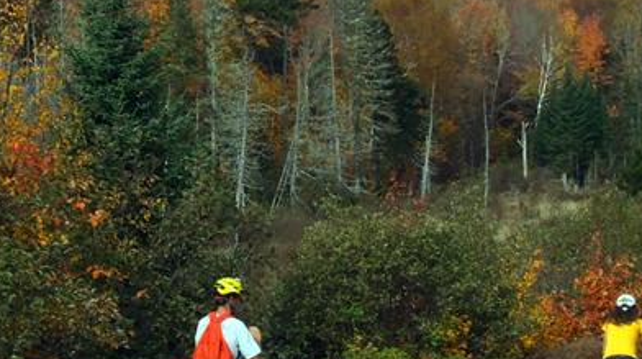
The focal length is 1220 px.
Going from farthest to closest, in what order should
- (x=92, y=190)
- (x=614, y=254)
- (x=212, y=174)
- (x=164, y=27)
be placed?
(x=164, y=27) → (x=614, y=254) → (x=212, y=174) → (x=92, y=190)

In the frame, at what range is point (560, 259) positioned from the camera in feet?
120

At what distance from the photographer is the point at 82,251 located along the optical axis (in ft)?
60.2

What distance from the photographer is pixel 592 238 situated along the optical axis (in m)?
36.6

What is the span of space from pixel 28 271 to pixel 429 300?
12647 mm

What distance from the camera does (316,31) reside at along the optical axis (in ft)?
230

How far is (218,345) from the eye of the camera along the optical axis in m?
10.9

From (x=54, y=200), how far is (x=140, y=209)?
5923mm

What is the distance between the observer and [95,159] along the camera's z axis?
20.8m

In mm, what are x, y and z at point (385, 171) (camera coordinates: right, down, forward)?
(3948, -498, 75466)

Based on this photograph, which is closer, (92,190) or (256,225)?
(92,190)

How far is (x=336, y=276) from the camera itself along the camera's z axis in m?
24.5

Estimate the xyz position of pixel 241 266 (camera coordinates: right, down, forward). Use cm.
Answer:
(-150, 164, 2297)

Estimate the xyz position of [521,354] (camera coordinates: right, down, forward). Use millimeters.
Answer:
(4368, 3834, 26976)

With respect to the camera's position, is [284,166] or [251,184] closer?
[251,184]

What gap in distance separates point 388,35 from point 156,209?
2153 inches

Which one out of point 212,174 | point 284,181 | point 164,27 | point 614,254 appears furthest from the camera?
point 284,181

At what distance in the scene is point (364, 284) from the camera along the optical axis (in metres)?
24.2

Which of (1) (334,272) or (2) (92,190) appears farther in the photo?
(1) (334,272)

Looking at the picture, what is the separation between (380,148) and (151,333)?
52.2 meters

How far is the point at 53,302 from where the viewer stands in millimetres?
14240

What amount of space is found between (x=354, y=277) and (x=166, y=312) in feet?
16.6

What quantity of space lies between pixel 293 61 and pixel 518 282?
41.5 metres
